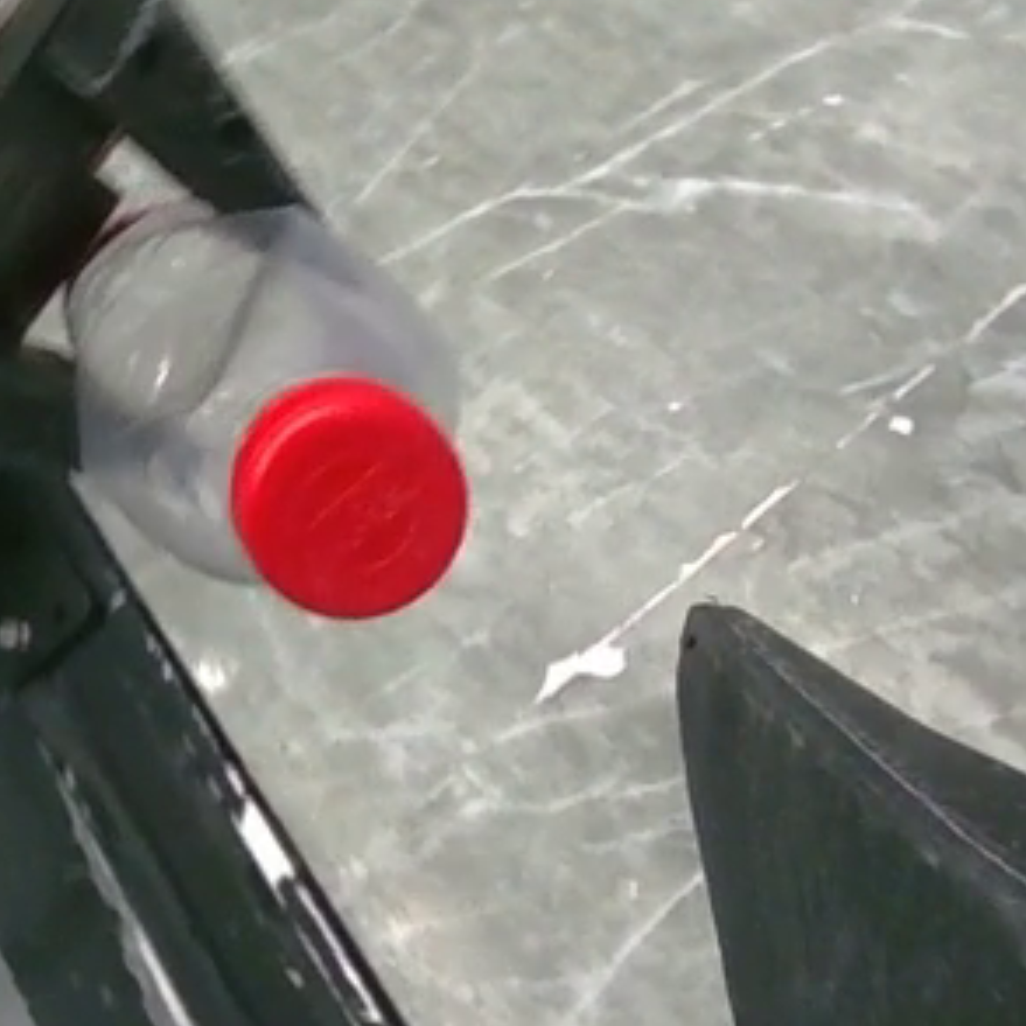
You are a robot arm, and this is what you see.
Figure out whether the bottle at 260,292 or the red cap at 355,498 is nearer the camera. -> The red cap.
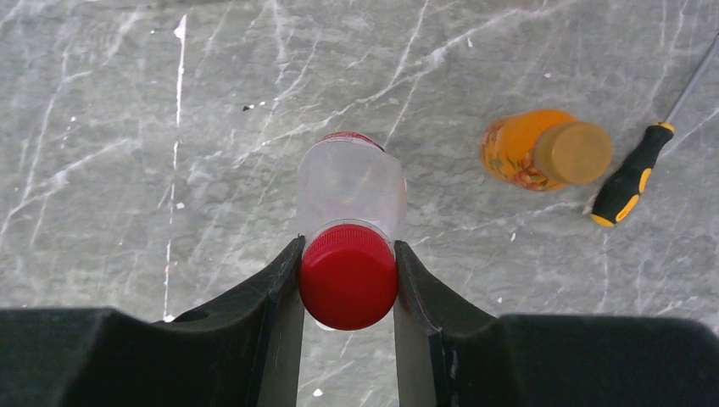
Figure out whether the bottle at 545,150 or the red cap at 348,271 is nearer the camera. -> The red cap.
